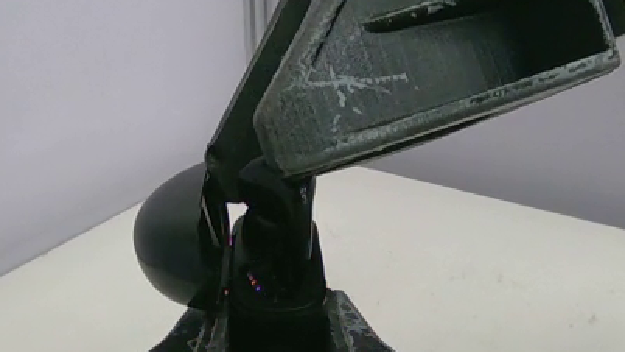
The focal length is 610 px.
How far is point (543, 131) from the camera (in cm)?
75.1
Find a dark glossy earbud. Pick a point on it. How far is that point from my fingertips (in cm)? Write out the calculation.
Where the fingertips would meet: at (280, 306), depth ≈ 14.9 cm
Dark glossy earbud: at (181, 225), depth ≈ 11.9 cm
Ahead = object depth - fingertip depth = 11.9 - 14.9 = -3.0 cm
Right of the fingertips ≈ -1.9 cm
Down from the fingertips ≈ -1.9 cm
Straight-line distance = √(ahead² + right² + down²) = √((-3.0)² + (-1.9)² + (-1.9)²) = 4.0 cm
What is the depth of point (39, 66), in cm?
64.2
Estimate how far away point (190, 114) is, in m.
0.85
